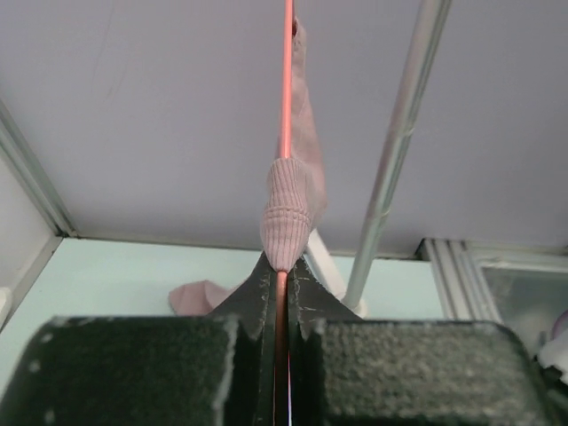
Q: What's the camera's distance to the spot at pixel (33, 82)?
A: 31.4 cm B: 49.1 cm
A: B
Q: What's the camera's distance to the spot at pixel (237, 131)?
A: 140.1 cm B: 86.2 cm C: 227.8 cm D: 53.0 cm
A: D
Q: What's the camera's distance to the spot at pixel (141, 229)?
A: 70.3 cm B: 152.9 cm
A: A
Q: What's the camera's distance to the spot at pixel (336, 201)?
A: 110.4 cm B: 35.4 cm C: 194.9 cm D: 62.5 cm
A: D
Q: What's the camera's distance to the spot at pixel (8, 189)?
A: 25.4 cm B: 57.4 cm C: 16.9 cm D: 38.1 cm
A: B
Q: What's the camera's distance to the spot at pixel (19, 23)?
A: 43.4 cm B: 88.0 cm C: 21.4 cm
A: A
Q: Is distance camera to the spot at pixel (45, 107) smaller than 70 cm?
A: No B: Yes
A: B
